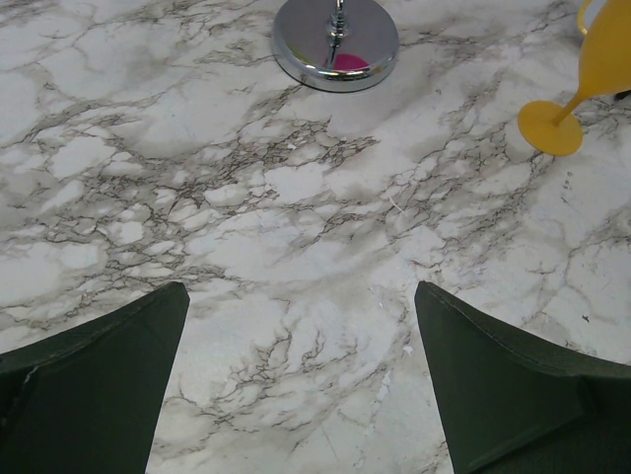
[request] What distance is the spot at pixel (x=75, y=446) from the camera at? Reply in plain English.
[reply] It's roughly 81 millimetres from the lens.
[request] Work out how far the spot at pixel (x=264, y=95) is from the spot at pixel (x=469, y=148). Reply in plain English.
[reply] My estimate is 227 millimetres.
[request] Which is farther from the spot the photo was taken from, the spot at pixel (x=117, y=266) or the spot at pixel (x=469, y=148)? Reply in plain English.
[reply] Farther: the spot at pixel (x=469, y=148)
